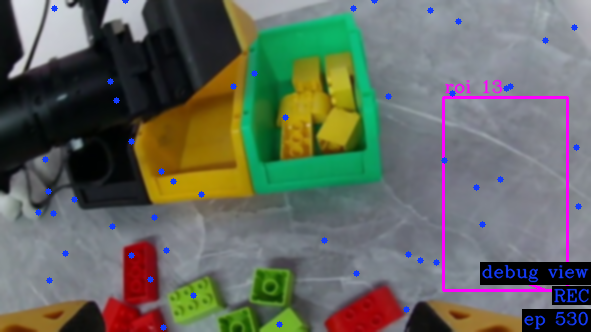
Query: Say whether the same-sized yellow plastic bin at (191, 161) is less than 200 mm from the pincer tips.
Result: nope
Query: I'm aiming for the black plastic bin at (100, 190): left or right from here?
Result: left
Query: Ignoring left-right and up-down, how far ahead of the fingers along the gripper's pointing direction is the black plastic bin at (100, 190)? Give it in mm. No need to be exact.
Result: 286 mm
